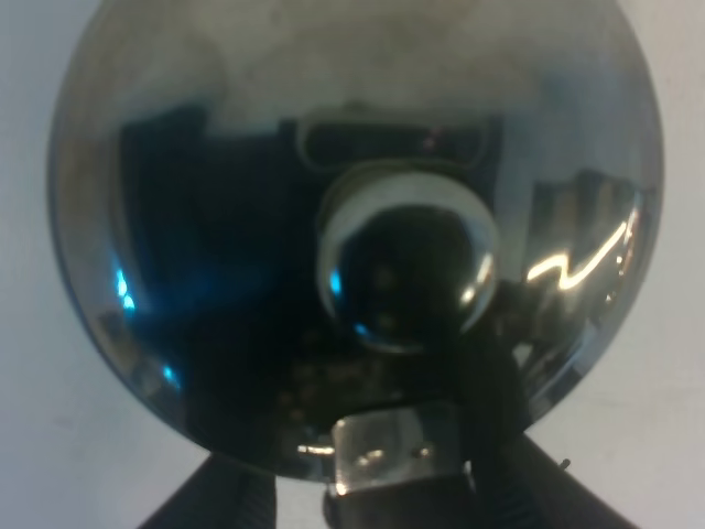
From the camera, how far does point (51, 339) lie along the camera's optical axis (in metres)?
0.18

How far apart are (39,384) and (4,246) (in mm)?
39

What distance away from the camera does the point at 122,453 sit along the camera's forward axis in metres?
0.19

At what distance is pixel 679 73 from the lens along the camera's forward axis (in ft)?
0.57

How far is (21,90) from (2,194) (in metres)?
0.03

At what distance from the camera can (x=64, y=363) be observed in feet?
0.60

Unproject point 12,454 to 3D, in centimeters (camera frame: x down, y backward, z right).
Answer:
(5.2, -19.0, -9.8)

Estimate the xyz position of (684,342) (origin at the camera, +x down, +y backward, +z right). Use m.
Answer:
(0.022, -0.199, 0.096)

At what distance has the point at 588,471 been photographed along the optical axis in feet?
0.69

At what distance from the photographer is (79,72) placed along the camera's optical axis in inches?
6.14

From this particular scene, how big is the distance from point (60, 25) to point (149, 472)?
0.401ft

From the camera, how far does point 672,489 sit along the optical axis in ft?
0.70

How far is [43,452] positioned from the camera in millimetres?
191

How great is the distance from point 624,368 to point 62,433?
6.43 inches

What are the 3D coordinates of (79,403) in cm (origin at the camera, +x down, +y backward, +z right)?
(3.7, -18.7, -7.8)

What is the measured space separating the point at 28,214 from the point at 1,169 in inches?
0.49

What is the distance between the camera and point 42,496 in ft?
0.64

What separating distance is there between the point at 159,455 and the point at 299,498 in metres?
0.04
